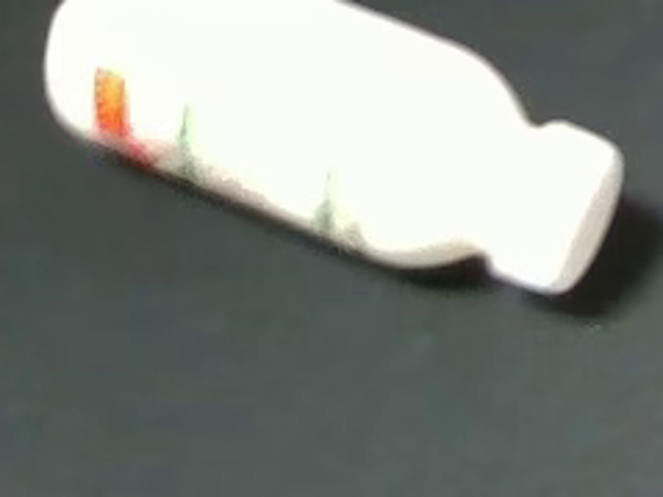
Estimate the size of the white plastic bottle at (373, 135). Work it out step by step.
Real size ≈ 15.5 cm
Edge pixels: (59, 10), (605, 228)
Apparent size = √((605 − 59)² + (228 − 10)²) = 588 px
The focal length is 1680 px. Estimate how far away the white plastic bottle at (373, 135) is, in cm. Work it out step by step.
Depth = focal length × real size / apparent size = 1680 × 15.5 / 588 = 44.3 cm
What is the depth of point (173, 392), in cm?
44.9
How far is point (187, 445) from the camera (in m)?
0.442
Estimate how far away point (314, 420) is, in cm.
44.3
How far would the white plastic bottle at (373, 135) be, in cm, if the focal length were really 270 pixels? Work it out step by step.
Depth = focal length × real size / apparent size = 270 × 15.5 / 588 = 7.1 cm
